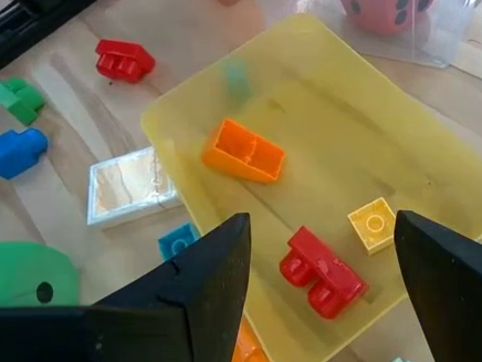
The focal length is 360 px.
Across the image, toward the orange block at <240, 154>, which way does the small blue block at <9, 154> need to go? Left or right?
right
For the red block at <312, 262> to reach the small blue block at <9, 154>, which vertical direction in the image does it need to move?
up
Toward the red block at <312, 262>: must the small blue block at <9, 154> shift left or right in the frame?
right
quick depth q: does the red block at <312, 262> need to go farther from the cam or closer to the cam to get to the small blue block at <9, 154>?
farther
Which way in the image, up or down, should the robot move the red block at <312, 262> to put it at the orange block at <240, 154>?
up
